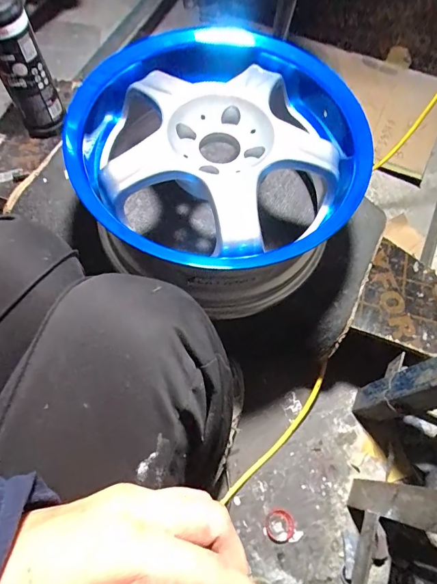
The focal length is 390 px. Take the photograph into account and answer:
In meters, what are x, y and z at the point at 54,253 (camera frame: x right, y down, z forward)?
(-0.131, -0.031, 0.307)

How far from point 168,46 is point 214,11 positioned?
0.879 metres

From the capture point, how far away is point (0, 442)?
22.9 cm

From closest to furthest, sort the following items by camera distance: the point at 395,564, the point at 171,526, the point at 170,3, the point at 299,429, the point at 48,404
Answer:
1. the point at 171,526
2. the point at 48,404
3. the point at 395,564
4. the point at 299,429
5. the point at 170,3

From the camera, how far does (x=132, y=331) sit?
9.22 inches

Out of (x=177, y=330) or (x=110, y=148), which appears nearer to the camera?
(x=177, y=330)

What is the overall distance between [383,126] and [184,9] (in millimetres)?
707

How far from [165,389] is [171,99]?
0.459 metres

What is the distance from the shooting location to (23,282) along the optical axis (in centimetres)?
28.0

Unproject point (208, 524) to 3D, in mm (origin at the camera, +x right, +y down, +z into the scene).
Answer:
(-5, 115, 191)

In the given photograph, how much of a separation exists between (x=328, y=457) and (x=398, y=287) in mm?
335

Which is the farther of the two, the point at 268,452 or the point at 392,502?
the point at 268,452

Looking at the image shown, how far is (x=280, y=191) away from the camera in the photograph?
0.711m

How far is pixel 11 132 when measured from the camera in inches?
31.36

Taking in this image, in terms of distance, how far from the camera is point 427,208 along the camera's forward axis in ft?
3.197

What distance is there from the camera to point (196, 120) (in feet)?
1.825

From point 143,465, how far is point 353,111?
0.539 meters

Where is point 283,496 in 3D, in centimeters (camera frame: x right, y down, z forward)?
(11.6, 36.1, 68.4)

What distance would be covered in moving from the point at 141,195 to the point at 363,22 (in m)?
0.892

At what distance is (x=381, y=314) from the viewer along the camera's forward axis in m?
0.635

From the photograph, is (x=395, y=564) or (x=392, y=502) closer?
(x=392, y=502)

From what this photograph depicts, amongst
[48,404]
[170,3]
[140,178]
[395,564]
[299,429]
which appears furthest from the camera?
[170,3]

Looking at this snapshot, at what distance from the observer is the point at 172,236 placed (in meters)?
0.643
